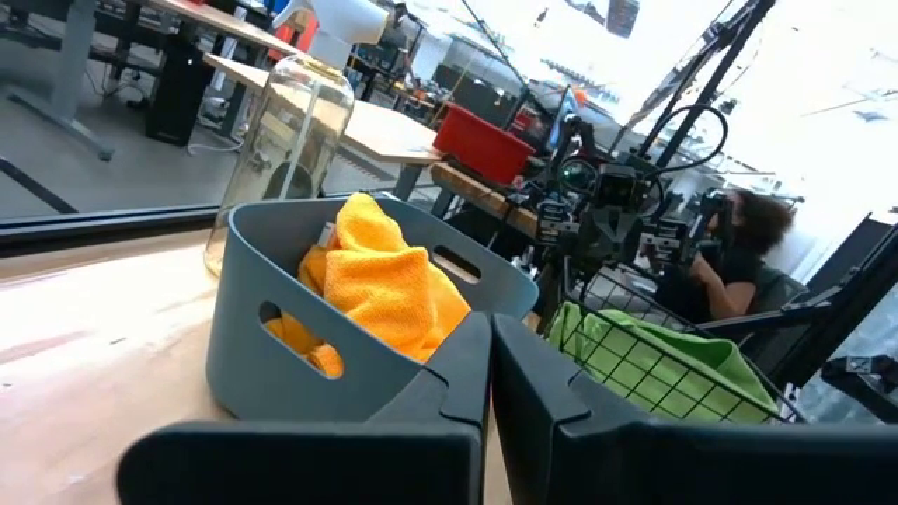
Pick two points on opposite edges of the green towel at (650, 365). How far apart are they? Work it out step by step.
Real size ≈ 26.2 cm
Opposite edges: (548, 337), (770, 398)
Size in the image = √((770 − 548)² + (398 − 337)²) = 230 px
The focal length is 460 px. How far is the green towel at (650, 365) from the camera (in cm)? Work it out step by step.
Distance = focal length × real size ÷ size in the image = 460 × 26.2 ÷ 230 = 52.4 cm
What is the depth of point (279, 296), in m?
0.24
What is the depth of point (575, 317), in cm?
52.0
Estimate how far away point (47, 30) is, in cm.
284.7
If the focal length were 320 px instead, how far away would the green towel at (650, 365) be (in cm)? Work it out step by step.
Distance = focal length × real size ÷ size in the image = 320 × 26.2 ÷ 230 = 36.5 cm
